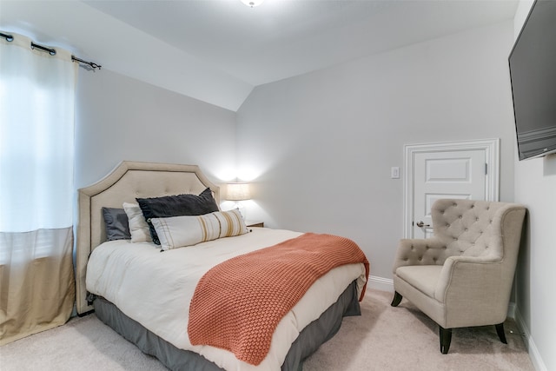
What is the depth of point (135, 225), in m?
2.40
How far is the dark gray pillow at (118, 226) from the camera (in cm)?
247.9
